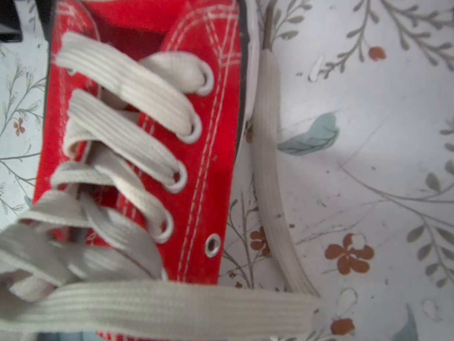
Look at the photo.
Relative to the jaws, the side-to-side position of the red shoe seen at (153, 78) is 1.6 cm to the left.
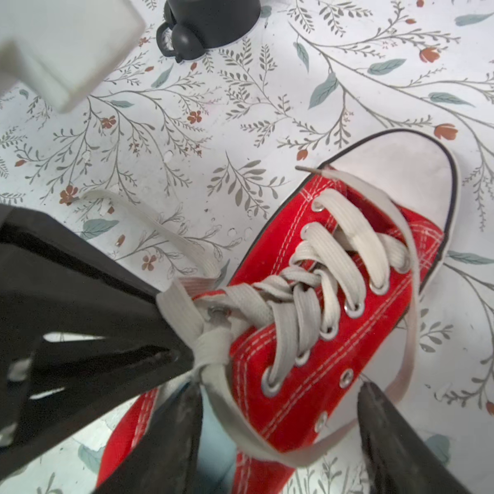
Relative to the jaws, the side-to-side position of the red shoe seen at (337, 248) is 2.3 cm to the right.
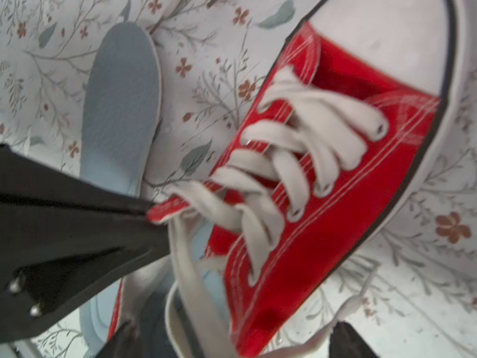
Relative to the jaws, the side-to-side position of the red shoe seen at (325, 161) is 3.5 cm to the right.
